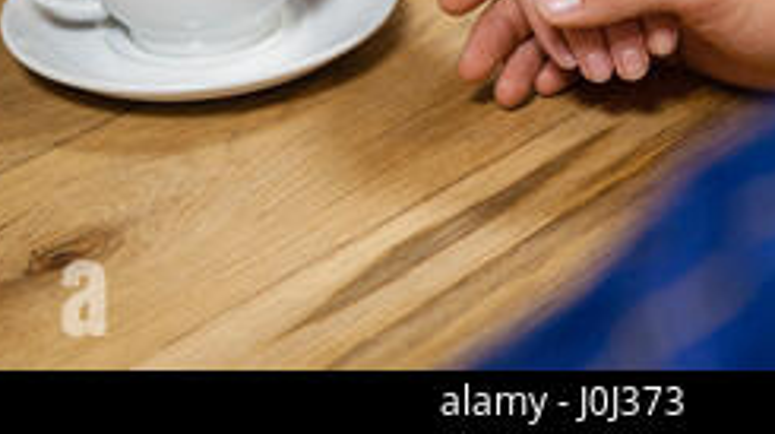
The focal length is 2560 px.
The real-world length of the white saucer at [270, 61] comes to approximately 0.15m.
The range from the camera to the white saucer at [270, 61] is 1.02m.
